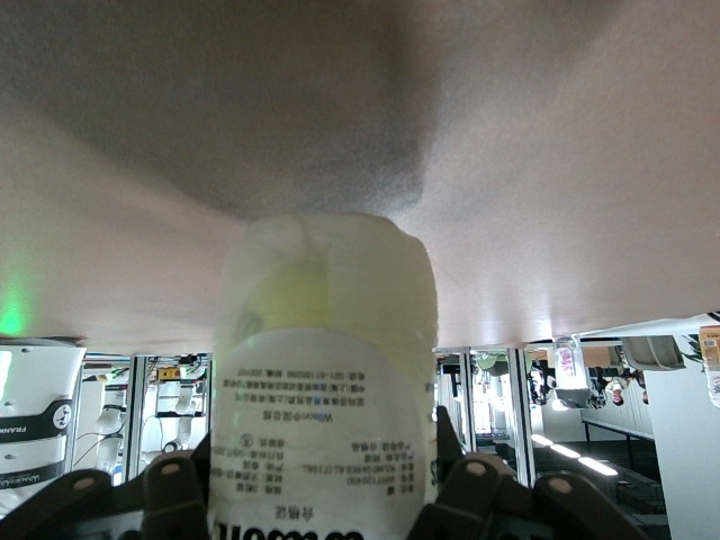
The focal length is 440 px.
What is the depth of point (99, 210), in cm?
14.8
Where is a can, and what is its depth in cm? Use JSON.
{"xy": [324, 371], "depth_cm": 10.9}
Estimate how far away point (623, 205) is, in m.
0.158
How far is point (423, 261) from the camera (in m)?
0.132
